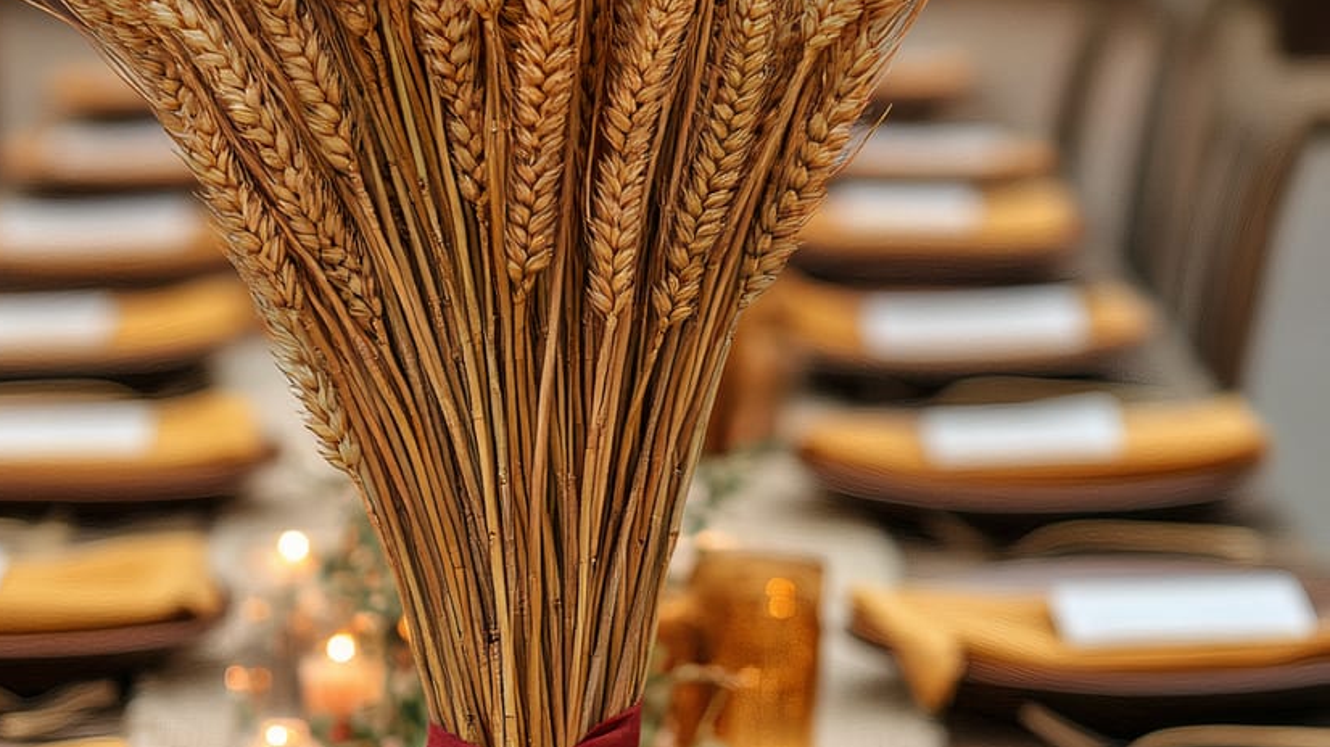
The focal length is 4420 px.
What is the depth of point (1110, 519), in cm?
252.7
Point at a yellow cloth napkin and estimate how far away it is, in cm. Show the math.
Location: (1137, 456)
Opposite edges: (799, 451), (1268, 437)
Apparent span = sqrt((1268 - 799)^2 + (451 - 437)^2) = 469 px
Physical span: about 27.2 cm
Depth = focal length * physical span / apparent span = 4420 * 27.2 / 469 = 256.3 cm
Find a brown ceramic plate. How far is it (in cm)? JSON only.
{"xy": [29, 480], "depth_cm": 254.4}
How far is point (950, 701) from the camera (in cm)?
212.3
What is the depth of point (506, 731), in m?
1.538
